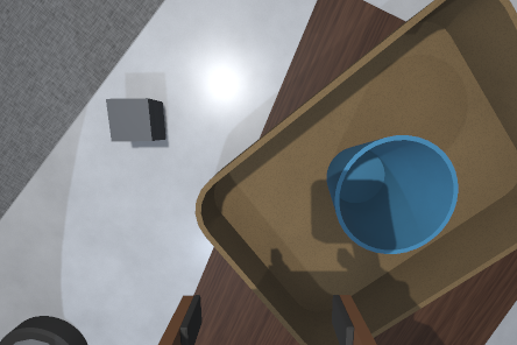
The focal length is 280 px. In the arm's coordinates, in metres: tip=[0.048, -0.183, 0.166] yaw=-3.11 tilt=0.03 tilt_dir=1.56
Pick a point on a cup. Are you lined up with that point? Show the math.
Cup: at (392, 192)
Spot straight below the gripper: (265, 194)
Error right in the image ≈ 0.113 m
Error up in the image ≈ 0.005 m
Image right, in the arm's axes = (cos(yaw), sin(yaw)) = (cos(-3.11), sin(-3.11)) = (-1.000, -0.032)
Image up, in the arm's axes = (-sin(yaw), cos(yaw)) = (0.032, -1.000)
Move = error right × image right + error up × image up = 0.113 × (-1.000, -0.032) + 0.005 × (0.032, -1.000) = (-0.113, -0.009) m
New position = tip + move = (0.048, -0.183) + (-0.113, -0.009) = (-0.065, -0.192) m
Distance to move = √((-0.113)² + (-0.009)²) = 0.113 m
Lined up (within 0.02 m)? 0.113 ≥ 0.02, so no
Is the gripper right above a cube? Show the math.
Cube: at (135, 119)
Spot straight below the gripper: (265, 194)
Error right in the image ≈ -0.107 m
Error up in the image ≈ 0.071 m
Image right, in the arm's axes = (cos(yaw), sin(yaw)) = (cos(-3.11), sin(-3.11)) = (-1.000, -0.032)
Image up, in the arm's axes = (-sin(yaw), cos(yaw)) = (0.032, -1.000)
Move = error right × image right + error up × image up = -0.107 × (-1.000, -0.032) + 0.071 × (0.032, -1.000) = (0.109, -0.068) m
New position = tip + move = (0.048, -0.183) + (0.109, -0.068) = (0.157, -0.251) m
Distance to move = √(0.109² + (-0.068)²) = 0.128 m
Lined up (within 0.02 m)? 0.128 ≥ 0.02, so no
